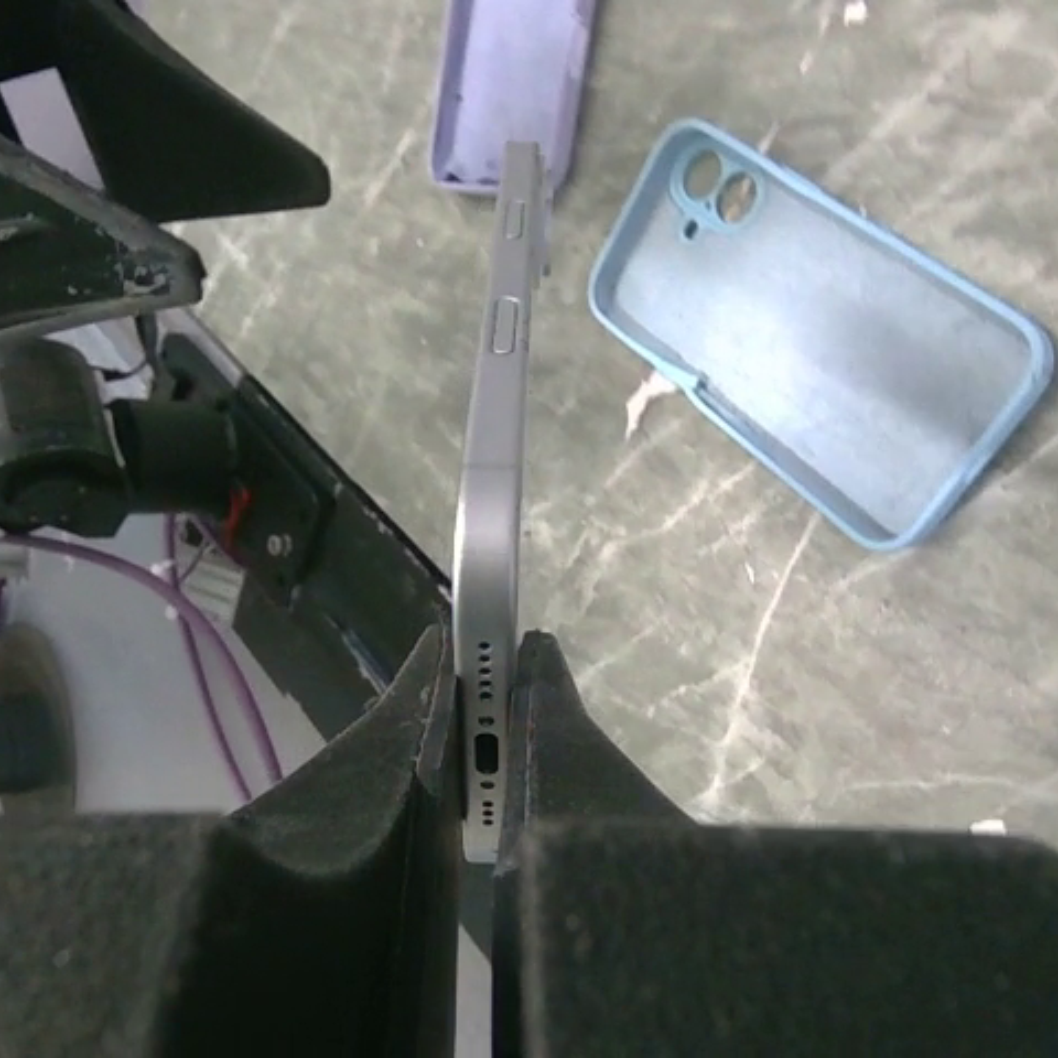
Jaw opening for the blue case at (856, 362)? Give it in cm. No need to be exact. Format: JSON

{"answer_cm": 8}

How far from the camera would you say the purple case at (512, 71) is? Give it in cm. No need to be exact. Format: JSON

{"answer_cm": 38}

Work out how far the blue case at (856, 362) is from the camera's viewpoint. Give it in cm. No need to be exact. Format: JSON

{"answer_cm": 29}

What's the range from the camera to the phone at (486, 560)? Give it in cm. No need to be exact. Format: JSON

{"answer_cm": 11}

